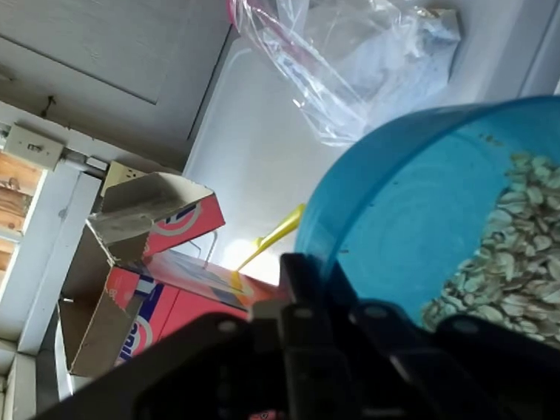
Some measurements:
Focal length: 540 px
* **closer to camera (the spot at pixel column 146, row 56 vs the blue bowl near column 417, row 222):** The blue bowl near column 417, row 222
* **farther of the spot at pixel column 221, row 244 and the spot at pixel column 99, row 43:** The spot at pixel column 99, row 43
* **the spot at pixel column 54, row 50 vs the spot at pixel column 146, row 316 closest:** The spot at pixel column 146, row 316
